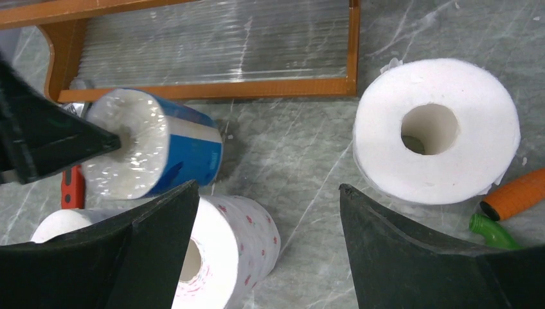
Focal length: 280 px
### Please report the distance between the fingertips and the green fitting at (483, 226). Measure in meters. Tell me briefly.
Right now, the green fitting at (483, 226) is 0.239 m from the gripper tips.

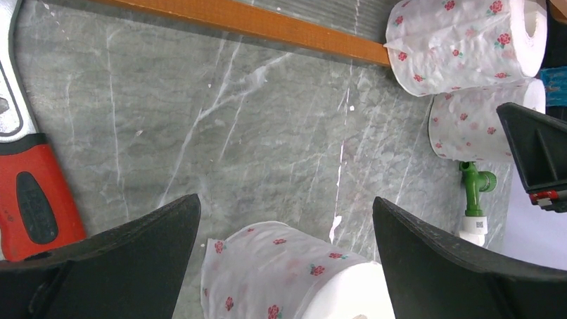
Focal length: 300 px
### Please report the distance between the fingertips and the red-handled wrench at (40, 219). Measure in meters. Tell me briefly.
Right now, the red-handled wrench at (40, 219) is 0.137 m from the gripper tips.

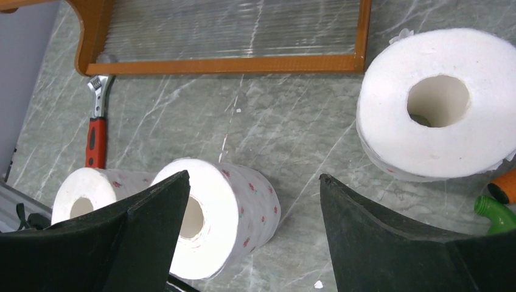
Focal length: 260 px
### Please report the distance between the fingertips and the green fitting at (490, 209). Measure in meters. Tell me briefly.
Right now, the green fitting at (490, 209) is 0.241 m from the gripper tips.

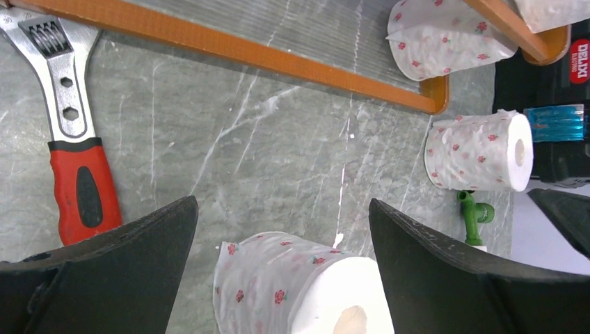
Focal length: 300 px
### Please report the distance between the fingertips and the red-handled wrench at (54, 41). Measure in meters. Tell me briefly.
Right now, the red-handled wrench at (54, 41) is 0.182 m from the gripper tips.

